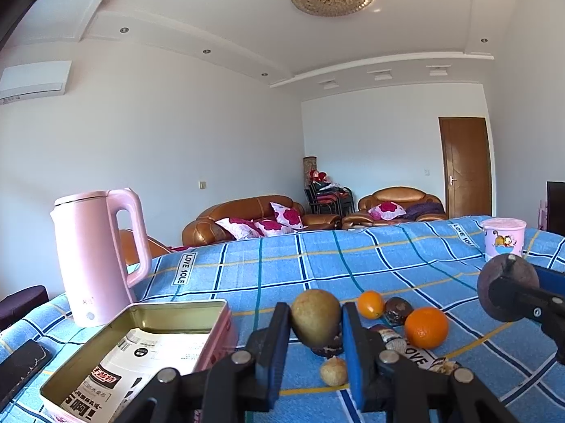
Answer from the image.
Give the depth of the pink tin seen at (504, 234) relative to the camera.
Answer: 36.7 cm
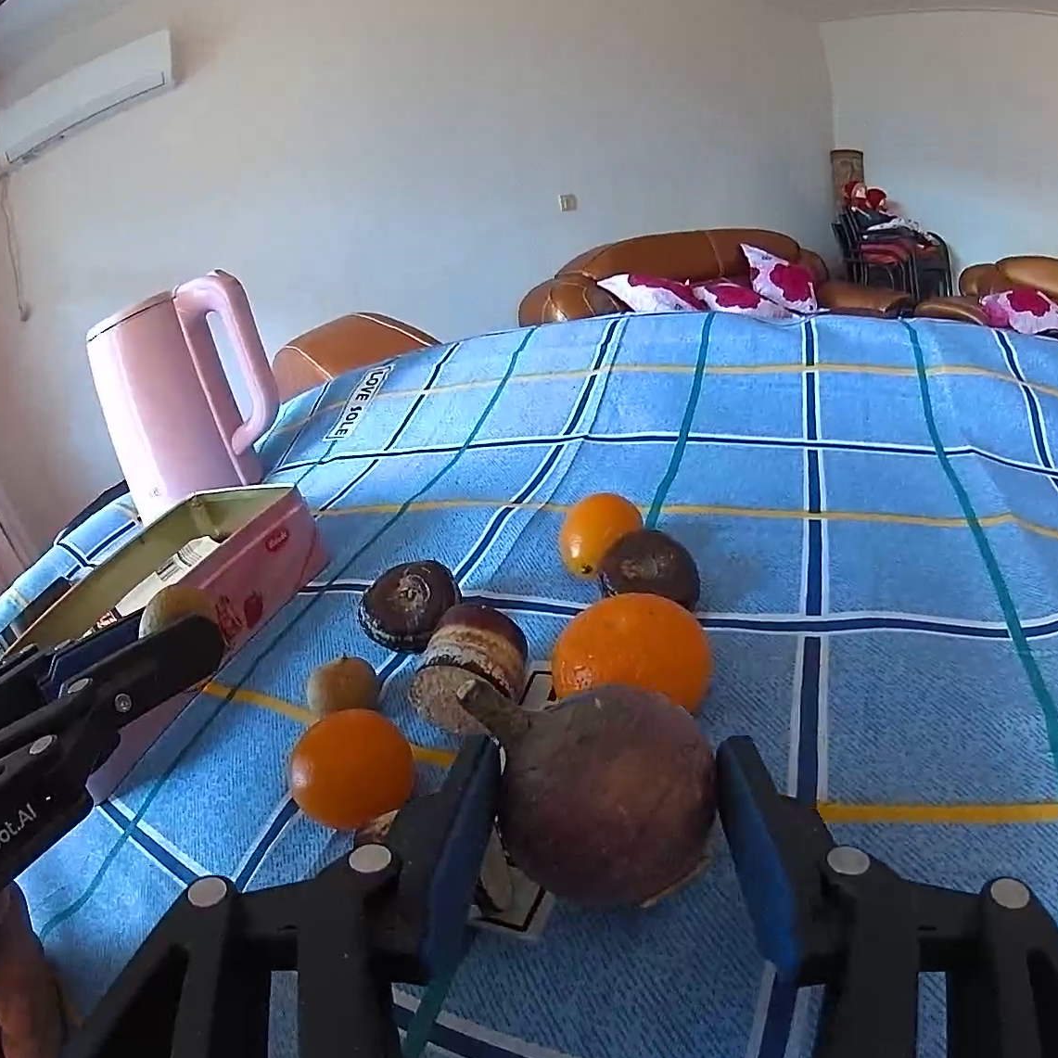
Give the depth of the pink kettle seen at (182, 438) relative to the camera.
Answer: 38.2 cm
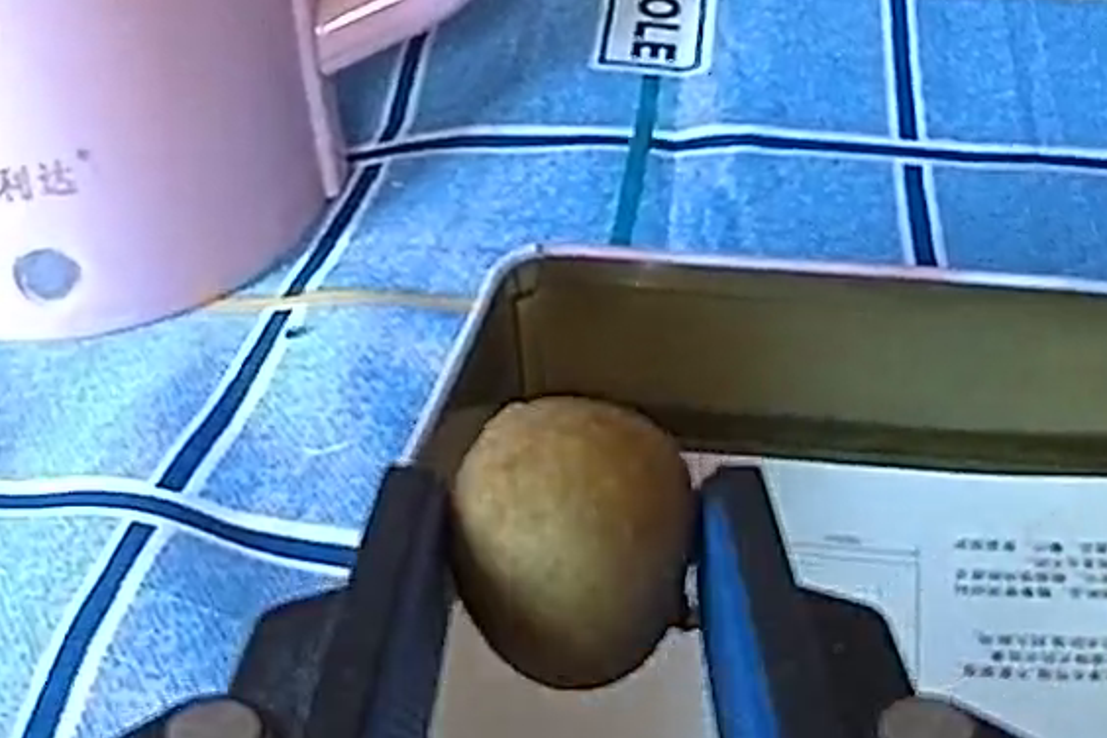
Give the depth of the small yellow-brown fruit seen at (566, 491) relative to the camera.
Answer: 10.8 cm
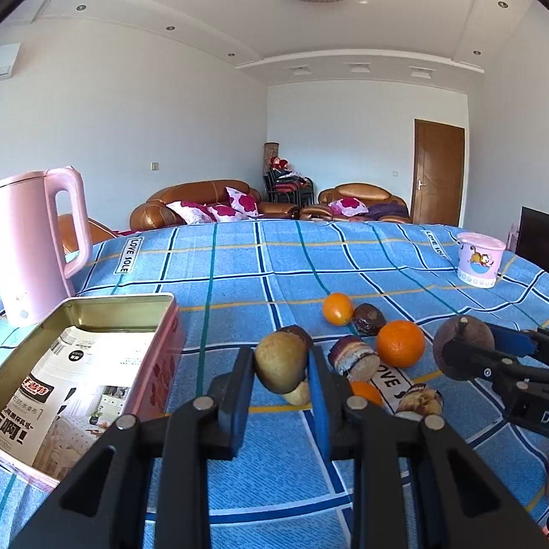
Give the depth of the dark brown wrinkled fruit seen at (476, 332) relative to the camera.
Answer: 13.4 cm
